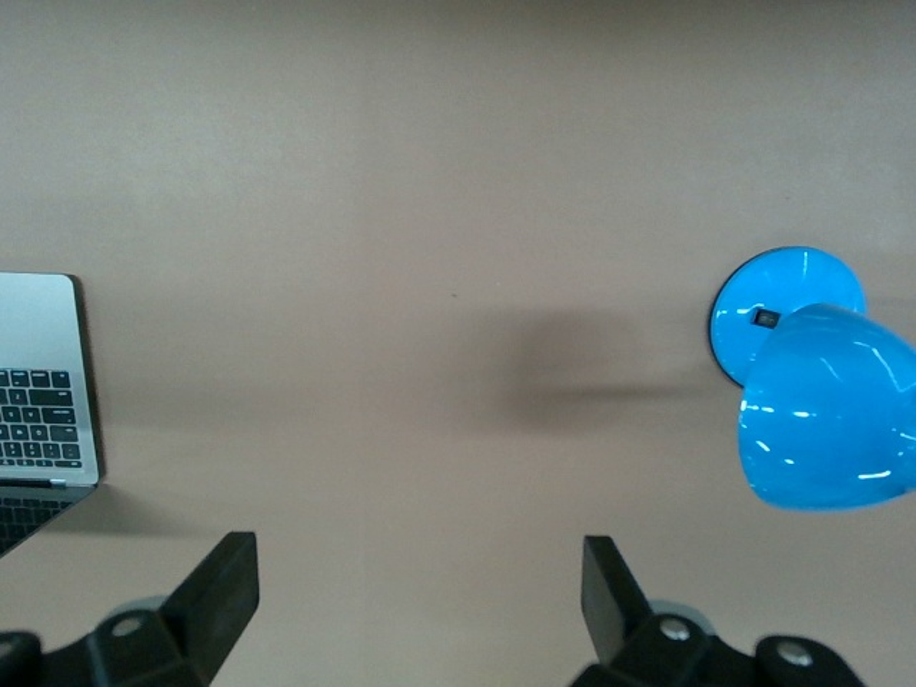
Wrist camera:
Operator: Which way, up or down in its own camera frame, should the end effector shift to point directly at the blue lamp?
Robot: Up
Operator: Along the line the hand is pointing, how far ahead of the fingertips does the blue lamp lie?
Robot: ~11.7 cm
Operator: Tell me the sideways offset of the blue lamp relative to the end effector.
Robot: 19.6 cm right
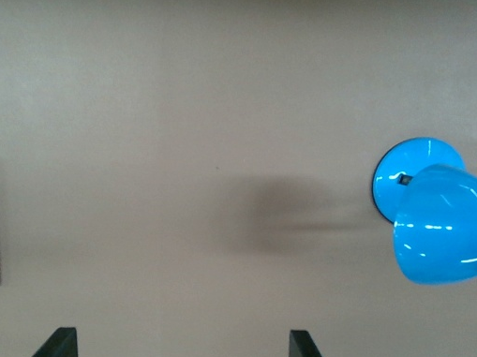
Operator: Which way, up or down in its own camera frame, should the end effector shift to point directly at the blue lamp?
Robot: Up
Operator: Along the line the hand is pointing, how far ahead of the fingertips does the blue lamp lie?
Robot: ~15.2 cm
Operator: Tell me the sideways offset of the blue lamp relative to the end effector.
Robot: 22.0 cm right
